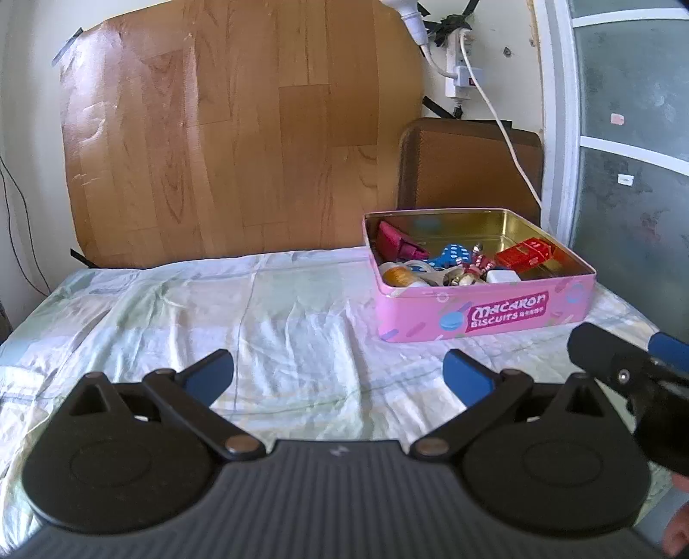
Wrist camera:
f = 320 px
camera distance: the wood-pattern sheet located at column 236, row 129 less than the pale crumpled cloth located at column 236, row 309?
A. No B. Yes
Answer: A. No
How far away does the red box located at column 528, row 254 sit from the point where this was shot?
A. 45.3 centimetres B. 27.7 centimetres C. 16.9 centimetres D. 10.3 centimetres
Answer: A. 45.3 centimetres
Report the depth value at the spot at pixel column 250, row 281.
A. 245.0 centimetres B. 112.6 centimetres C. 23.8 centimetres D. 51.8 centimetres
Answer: D. 51.8 centimetres
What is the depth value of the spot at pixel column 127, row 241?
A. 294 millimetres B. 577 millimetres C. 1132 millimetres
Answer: B. 577 millimetres
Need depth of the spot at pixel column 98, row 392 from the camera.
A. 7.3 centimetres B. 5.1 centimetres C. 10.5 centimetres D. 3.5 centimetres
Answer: A. 7.3 centimetres
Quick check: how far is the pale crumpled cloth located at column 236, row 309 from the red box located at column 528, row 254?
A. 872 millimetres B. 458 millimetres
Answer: B. 458 millimetres
